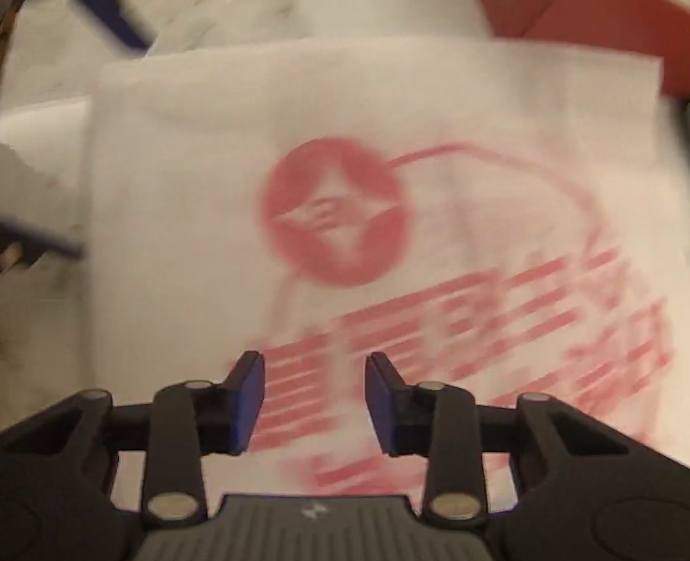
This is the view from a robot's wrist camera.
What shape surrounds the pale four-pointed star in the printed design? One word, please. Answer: Circle
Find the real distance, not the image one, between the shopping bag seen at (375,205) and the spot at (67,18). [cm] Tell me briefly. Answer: About 21.5 centimeters apart.
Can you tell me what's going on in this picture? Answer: A dark two-fingered gripper is held open over a pale, bag-like sheet with a blurry red printed design, with something red at the upper right.
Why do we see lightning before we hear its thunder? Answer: Light travels through air much faster than sound does.
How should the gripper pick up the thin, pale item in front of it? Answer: Pinch it gently by an edge or a fold so it doesn't tear or slip.
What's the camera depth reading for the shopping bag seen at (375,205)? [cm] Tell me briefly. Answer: Roughly 23.4 centimeters from the viewpoint.
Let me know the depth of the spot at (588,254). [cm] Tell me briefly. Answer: It's roughly 26.5 centimeters from the lens.
